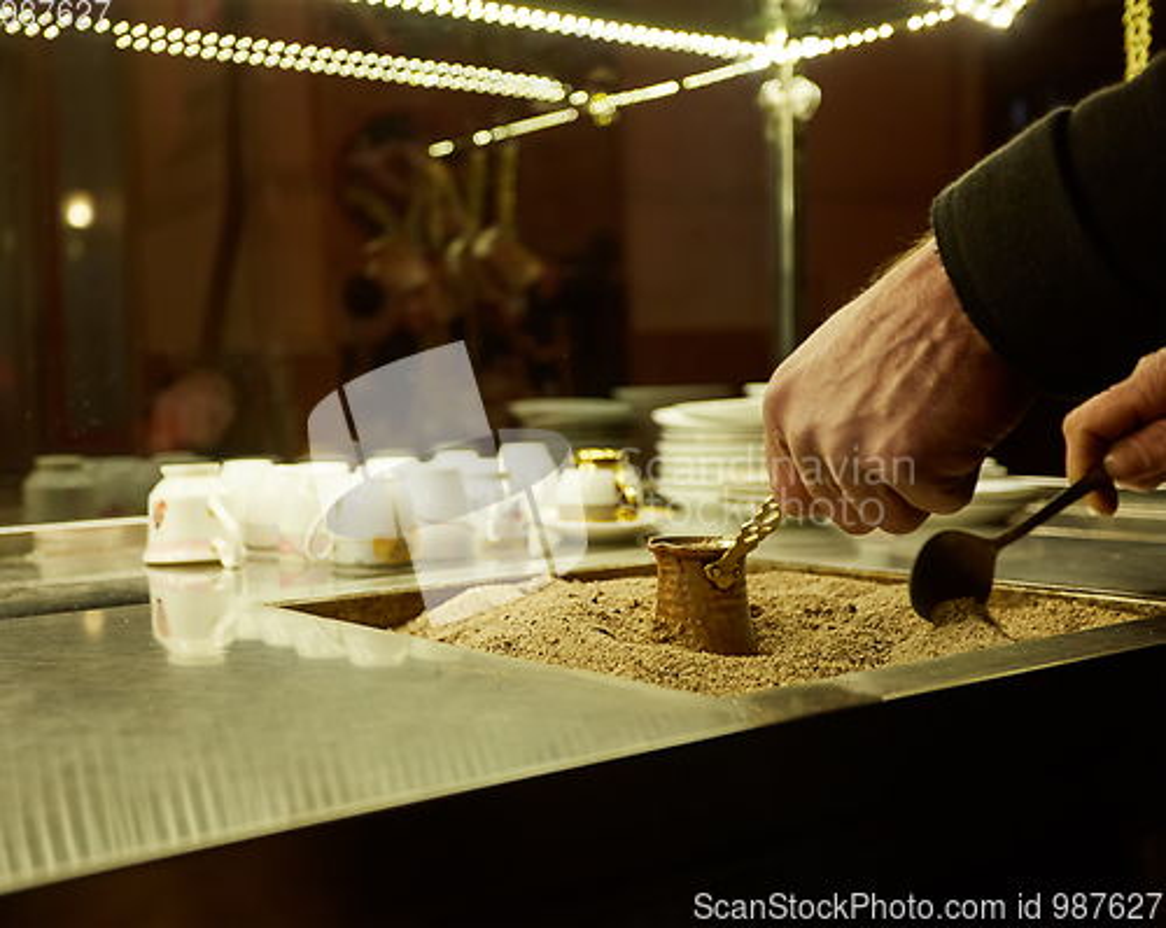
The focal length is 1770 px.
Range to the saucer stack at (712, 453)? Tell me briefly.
In this image, the depth of the saucer stack at (712, 453) is roughly 150.1 cm.
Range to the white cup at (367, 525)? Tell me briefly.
In this image, the depth of the white cup at (367, 525) is roughly 122.0 cm.
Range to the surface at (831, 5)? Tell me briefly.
In this image, the depth of the surface at (831, 5) is roughly 161.4 cm.
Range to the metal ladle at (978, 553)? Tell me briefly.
In this image, the depth of the metal ladle at (978, 553) is roughly 105.8 cm.
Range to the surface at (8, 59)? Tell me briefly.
In this image, the depth of the surface at (8, 59) is roughly 152.9 cm.
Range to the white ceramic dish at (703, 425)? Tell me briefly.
In this image, the depth of the white ceramic dish at (703, 425) is roughly 152.2 cm.
